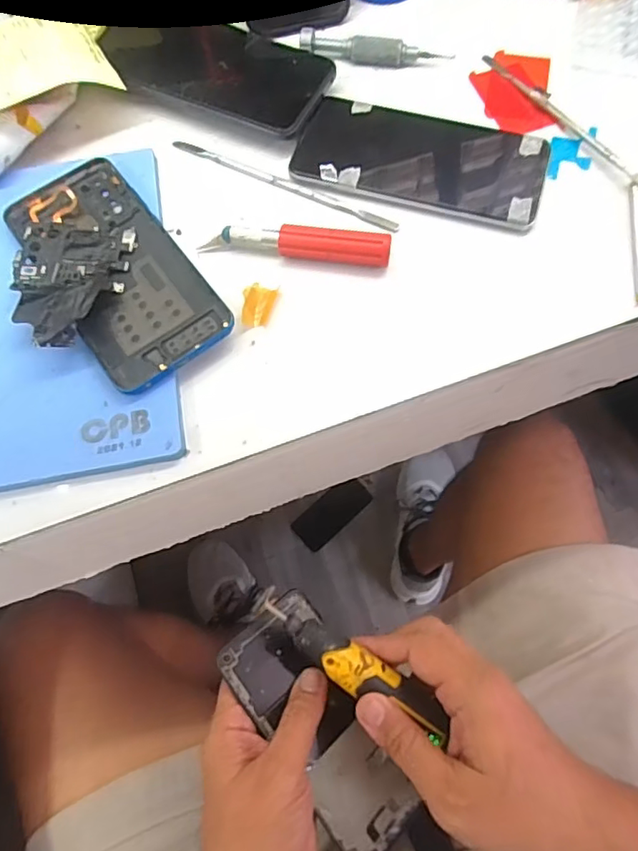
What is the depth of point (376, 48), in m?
0.389
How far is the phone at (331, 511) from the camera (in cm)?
104.7
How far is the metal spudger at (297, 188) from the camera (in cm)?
36.6
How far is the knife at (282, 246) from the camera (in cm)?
33.8
